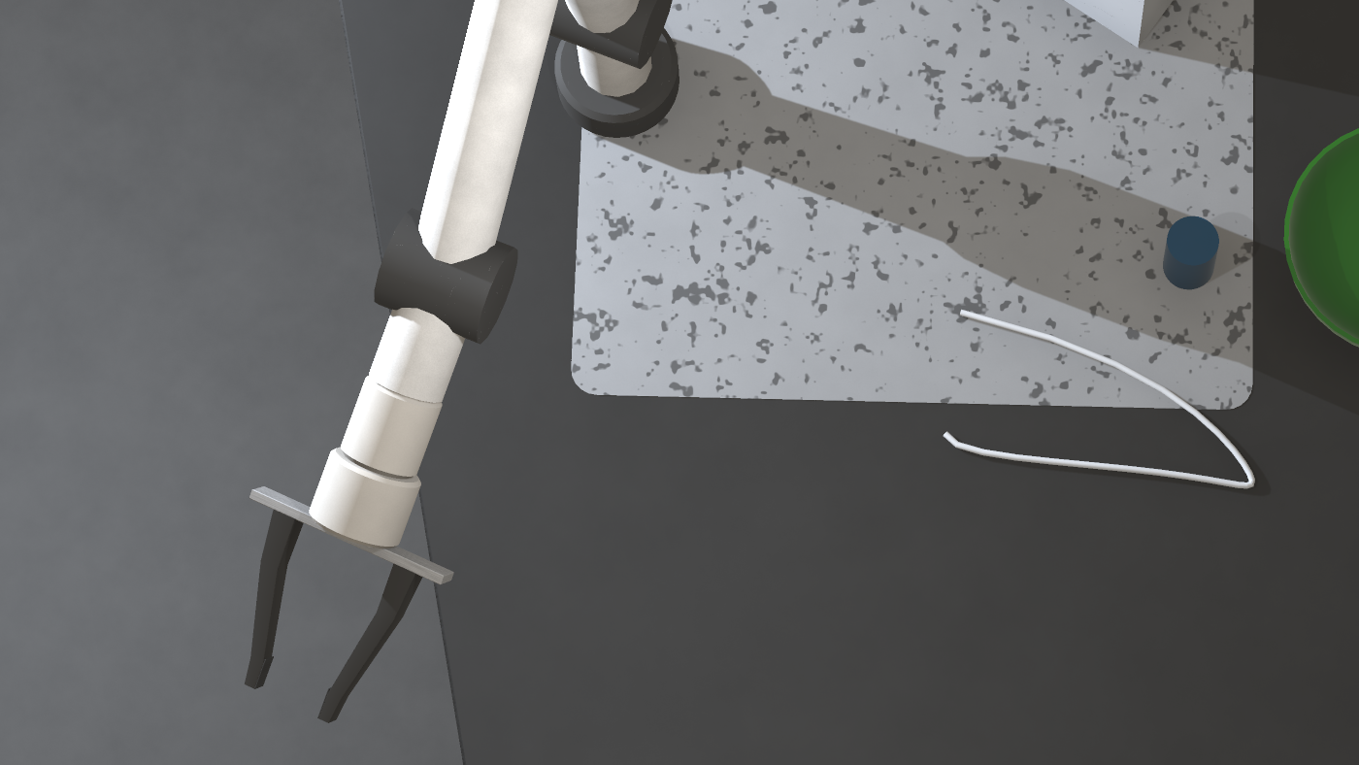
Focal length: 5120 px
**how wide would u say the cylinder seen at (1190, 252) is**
3 cm

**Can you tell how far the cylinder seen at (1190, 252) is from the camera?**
318 cm

